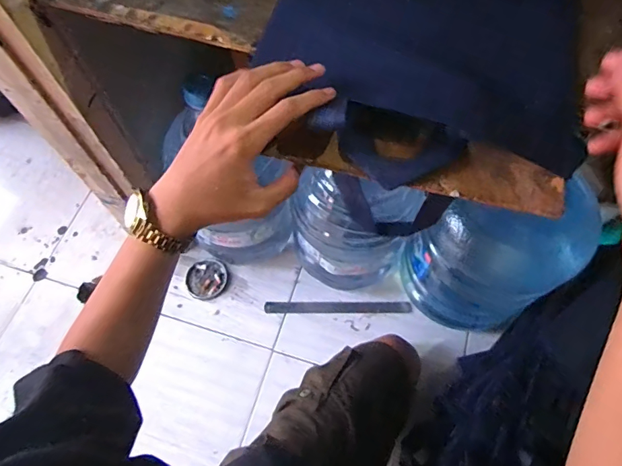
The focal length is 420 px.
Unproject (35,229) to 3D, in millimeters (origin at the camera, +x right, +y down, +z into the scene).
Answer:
(-709, -10, 1088)

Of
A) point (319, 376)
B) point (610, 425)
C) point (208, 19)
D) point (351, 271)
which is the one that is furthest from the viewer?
point (351, 271)

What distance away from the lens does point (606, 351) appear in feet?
0.95

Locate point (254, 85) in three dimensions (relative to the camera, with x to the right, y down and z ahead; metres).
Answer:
(-0.045, -0.118, 0.338)

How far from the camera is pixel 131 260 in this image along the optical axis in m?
0.37

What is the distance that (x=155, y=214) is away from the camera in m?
0.35

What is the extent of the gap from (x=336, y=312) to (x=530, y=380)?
0.45 m

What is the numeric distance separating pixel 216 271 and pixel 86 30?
0.58m

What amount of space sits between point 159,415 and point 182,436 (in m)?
0.06

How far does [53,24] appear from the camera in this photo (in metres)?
0.50

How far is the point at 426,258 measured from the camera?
2.572 ft

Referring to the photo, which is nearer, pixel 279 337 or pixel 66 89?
pixel 66 89

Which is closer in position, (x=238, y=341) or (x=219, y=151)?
(x=219, y=151)

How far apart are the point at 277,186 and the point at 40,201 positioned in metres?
1.03

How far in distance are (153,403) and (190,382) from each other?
79mm

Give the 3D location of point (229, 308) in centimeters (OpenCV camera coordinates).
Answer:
(-18.7, 17.3, 96.7)

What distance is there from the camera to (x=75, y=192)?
1128mm

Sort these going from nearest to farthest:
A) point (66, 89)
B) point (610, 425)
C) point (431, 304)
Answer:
point (610, 425)
point (66, 89)
point (431, 304)

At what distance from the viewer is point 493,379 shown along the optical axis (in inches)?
25.61

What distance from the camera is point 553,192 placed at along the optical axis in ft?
1.14

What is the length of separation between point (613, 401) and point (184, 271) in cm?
86.9

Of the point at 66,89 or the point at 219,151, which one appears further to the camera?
the point at 66,89

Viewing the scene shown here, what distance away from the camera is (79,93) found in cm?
57.6
